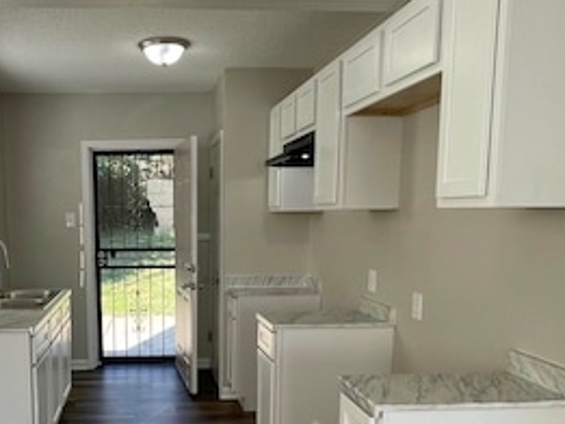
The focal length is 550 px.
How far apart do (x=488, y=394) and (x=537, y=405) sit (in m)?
0.13

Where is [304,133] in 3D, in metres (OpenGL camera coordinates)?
(0.07, 0.43, -3.36)

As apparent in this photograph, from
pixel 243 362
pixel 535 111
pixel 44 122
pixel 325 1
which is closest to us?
pixel 535 111

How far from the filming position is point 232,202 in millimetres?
4308

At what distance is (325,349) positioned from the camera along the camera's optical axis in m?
2.95

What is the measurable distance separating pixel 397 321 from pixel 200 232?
2309 mm

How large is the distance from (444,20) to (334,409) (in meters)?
1.94

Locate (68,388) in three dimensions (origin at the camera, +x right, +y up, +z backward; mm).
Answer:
(-1636, -1341, -3764)

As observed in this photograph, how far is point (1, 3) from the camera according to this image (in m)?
2.09

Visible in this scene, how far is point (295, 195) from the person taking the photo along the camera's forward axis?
388 cm

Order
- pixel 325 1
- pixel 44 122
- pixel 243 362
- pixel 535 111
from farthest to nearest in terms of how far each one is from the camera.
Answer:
1. pixel 44 122
2. pixel 243 362
3. pixel 325 1
4. pixel 535 111

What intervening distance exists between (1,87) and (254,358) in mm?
3087

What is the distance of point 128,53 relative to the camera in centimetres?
371

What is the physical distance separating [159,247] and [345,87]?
2.97 metres

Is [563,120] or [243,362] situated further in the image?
[243,362]

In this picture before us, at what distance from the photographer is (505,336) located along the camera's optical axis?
2157 mm

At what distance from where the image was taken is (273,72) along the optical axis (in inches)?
174

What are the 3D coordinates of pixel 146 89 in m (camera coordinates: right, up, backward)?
(-1.24, 1.05, -4.81)

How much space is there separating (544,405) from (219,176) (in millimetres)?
3016

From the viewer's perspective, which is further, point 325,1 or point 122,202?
point 122,202

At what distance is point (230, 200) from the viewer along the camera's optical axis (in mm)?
4306

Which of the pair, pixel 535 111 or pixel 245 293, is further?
pixel 245 293

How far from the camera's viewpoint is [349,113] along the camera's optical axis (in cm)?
283
